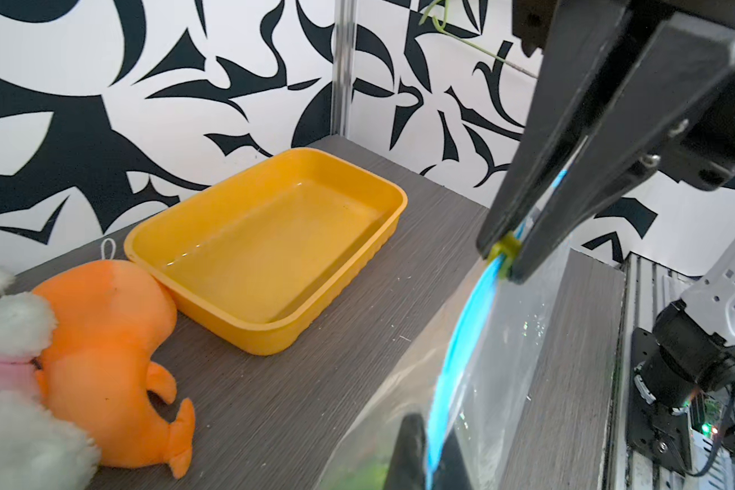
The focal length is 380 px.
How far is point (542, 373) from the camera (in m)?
0.51
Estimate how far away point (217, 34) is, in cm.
60.2
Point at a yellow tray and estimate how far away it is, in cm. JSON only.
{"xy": [257, 251], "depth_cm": 56.7}
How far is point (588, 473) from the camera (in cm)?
41.9
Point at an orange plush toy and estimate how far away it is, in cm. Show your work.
Location: (114, 310)
Edges: (92, 262), (128, 467)
Span in pixels = √((128 − 92)² + (467 − 262)²) = 208 px
Real span ≈ 18.6 cm
Distance from the camera = focal length × real span ÷ span in pixels = 380 × 18.6 ÷ 208 = 34.0 cm
